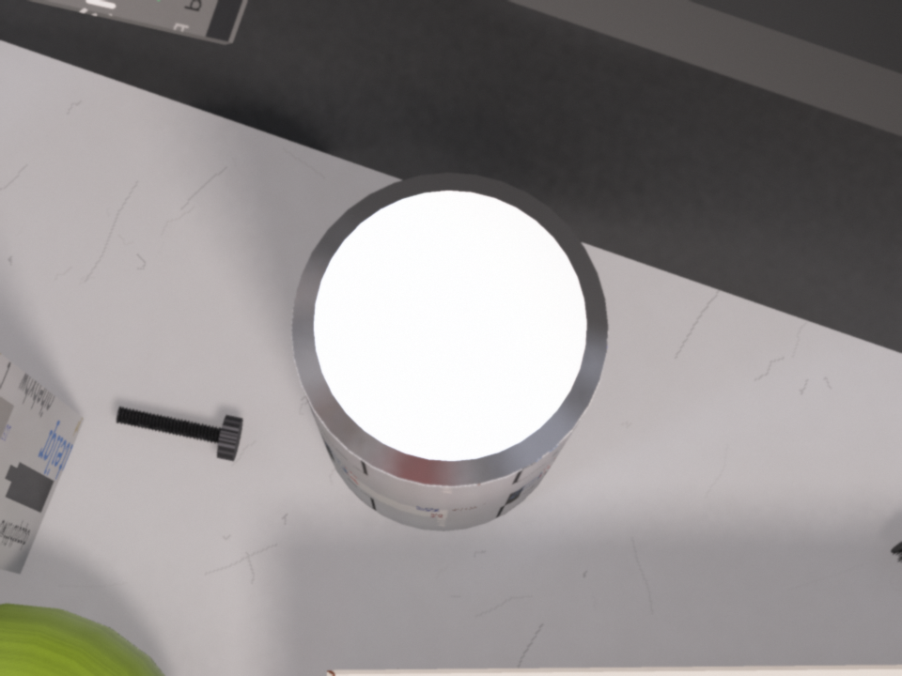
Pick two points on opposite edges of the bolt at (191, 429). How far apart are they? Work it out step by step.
Real span: about 2.7 cm
Opposite edges: (118, 414), (240, 440)
Span in pixels = sqrt((240 - 118)^2 + (440 - 414)^2) = 125 px
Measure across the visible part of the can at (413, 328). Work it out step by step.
Real span: about 5.3 cm
Opposite edges: (307, 261), (573, 429)
Span in pixels = sqrt((573 - 307)^2 + (429 - 261)^2) = 315 px
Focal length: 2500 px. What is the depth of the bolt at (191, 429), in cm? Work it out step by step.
Depth = focal length * real span / span in pixels = 2500 * 2.7 / 125 = 54.0 cm
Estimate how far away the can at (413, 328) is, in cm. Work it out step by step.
Depth = focal length * real span / span in pixels = 2500 * 5.3 / 315 = 42.1 cm
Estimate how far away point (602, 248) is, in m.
0.55
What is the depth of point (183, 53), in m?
0.51
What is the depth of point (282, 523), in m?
0.54
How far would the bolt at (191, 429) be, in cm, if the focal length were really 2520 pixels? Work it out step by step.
Depth = focal length * real span / span in pixels = 2520 * 2.7 / 125 = 54.4 cm
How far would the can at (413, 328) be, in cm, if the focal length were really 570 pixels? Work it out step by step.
Depth = focal length * real span / span in pixels = 570 * 5.3 / 315 = 9.6 cm
